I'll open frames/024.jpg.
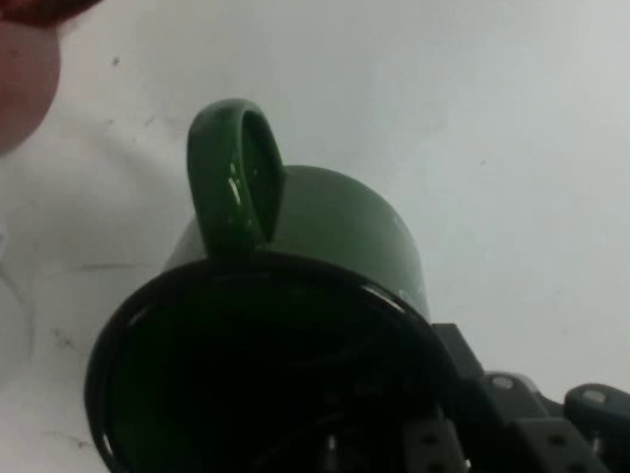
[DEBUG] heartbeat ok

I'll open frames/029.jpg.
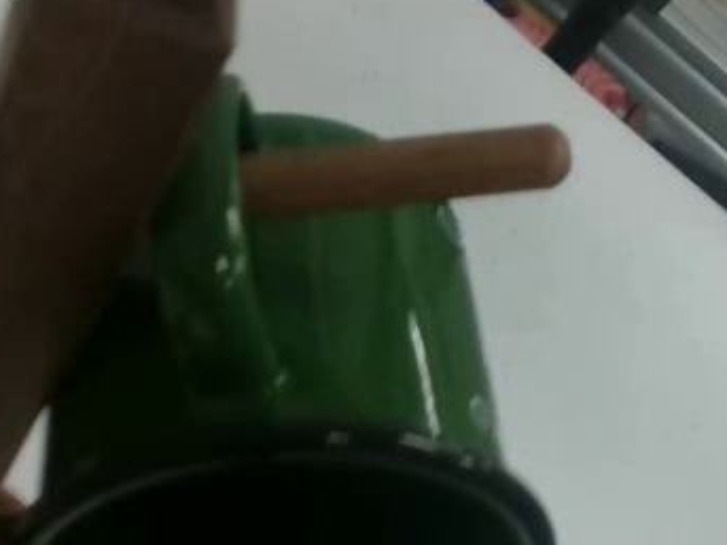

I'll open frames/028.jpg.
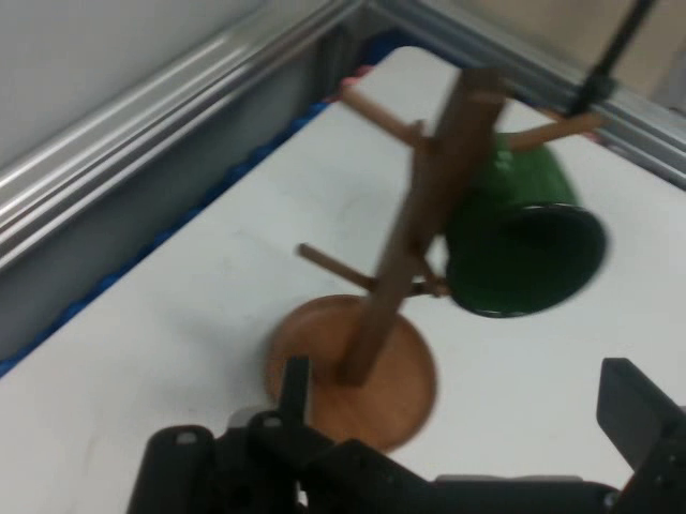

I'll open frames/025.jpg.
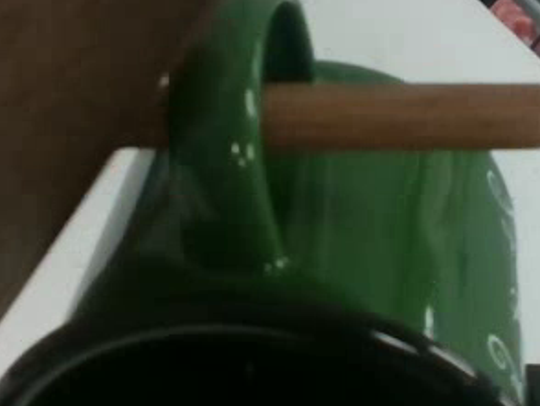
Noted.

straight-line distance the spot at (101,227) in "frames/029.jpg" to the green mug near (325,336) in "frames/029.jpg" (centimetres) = 3.8
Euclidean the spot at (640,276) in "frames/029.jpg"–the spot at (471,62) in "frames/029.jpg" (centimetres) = 14.2
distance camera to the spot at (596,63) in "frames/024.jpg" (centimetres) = 29.9
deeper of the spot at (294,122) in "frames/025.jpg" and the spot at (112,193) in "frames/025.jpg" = spot at (112,193) in "frames/025.jpg"
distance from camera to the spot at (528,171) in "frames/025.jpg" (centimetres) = 60.3
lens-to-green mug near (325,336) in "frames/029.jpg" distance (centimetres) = 19.3
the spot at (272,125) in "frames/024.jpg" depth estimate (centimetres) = 29.6
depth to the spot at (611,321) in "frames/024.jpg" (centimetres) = 31.4
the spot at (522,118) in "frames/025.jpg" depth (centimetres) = 13.9
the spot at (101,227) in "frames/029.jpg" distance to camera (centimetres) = 17.8
